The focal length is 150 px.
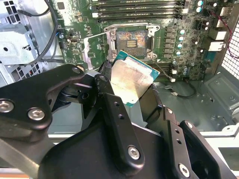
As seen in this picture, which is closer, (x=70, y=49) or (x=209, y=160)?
(x=209, y=160)

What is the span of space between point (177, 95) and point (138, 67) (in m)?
0.194

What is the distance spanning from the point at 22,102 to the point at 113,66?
8.8cm

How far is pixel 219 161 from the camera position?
8.3cm

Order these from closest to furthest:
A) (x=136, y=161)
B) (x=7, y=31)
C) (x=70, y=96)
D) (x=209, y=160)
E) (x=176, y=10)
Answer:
(x=136, y=161) < (x=209, y=160) < (x=70, y=96) < (x=7, y=31) < (x=176, y=10)

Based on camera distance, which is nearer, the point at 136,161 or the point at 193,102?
the point at 136,161

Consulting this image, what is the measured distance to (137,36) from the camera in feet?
0.908

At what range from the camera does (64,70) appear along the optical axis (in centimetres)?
9.6

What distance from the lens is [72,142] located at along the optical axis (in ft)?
0.204

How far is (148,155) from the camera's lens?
0.241 ft

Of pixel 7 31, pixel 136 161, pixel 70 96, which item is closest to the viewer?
pixel 136 161

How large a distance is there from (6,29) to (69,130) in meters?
0.169

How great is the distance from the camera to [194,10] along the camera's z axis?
0.825ft

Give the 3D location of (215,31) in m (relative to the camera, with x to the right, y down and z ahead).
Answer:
(0.166, -0.100, 0.252)

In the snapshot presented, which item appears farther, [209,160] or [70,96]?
[70,96]

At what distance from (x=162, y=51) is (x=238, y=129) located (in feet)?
0.588

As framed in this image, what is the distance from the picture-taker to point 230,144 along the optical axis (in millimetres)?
224

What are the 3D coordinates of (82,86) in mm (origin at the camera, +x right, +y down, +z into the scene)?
(-26, -2, 107)

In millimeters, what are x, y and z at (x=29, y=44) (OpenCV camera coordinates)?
(-130, -64, 213)

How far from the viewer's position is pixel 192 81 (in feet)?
1.093

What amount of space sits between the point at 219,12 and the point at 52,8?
0.281 metres

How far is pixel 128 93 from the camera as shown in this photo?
0.152 meters

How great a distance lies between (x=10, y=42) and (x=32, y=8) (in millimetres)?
98
